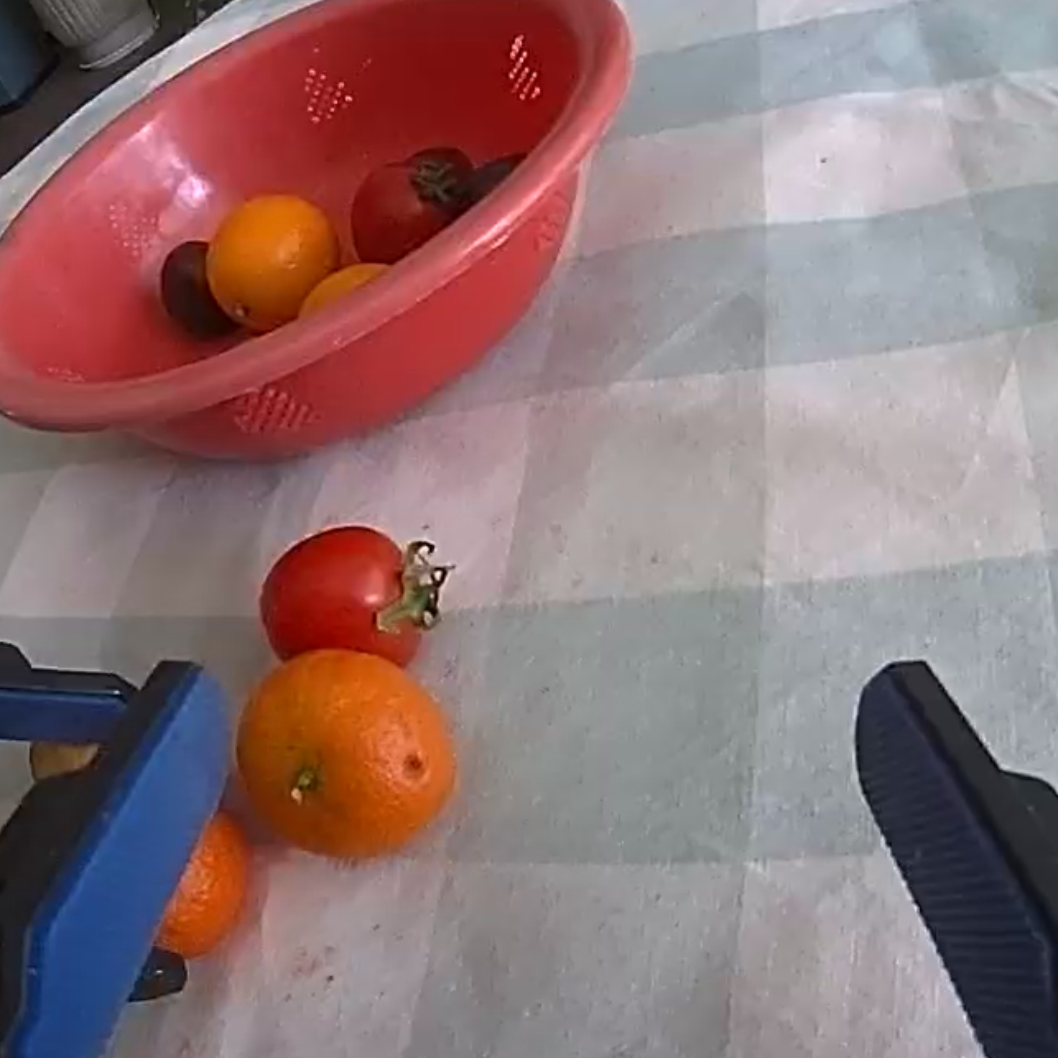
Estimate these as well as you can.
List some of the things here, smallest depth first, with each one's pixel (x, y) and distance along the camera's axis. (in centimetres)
orange fruit: [208, 900], 15.7 cm
orange fruit: [341, 754], 15.8 cm
red tomato: [339, 588], 18.5 cm
red tomato: [402, 204], 26.7 cm
orange fruit: [264, 260], 26.7 cm

